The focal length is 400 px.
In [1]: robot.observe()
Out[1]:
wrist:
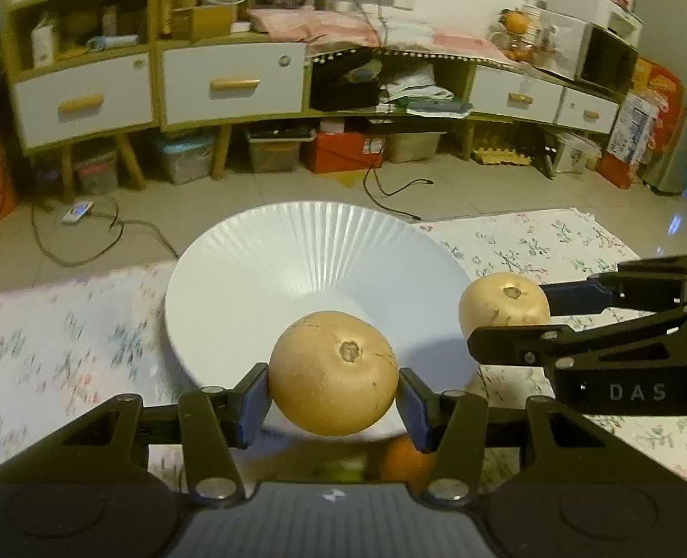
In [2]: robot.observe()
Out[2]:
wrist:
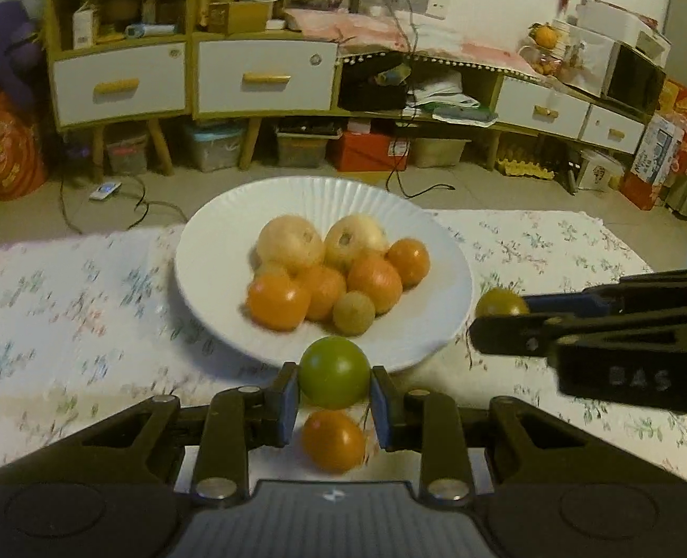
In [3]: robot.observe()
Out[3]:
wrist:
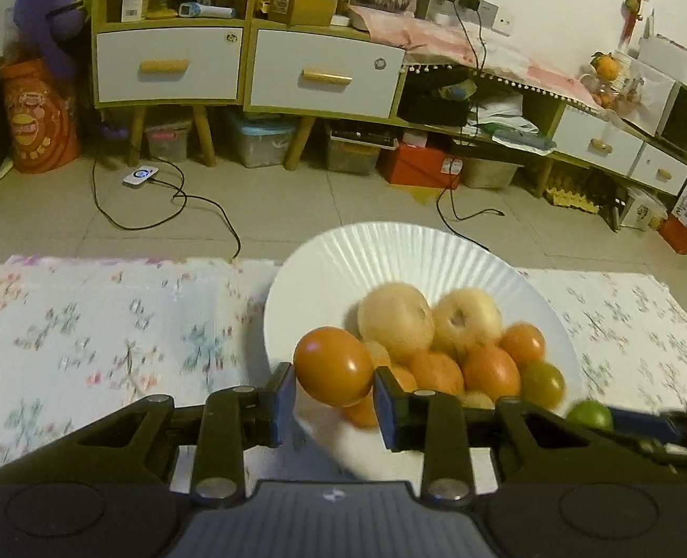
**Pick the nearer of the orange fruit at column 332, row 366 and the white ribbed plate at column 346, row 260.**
the orange fruit

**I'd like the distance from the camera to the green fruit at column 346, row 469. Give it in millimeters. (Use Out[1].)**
approx. 202 millimetres

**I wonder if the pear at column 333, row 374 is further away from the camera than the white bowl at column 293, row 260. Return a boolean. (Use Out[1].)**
false

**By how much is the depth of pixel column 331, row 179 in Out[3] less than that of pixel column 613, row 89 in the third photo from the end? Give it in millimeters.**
210 millimetres

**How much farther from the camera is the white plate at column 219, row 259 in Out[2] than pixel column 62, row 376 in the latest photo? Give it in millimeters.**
83 millimetres

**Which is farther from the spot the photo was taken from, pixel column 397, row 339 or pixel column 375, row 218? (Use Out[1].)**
pixel column 375, row 218

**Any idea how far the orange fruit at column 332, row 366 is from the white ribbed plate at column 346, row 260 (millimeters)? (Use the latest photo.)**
approx. 135 millimetres

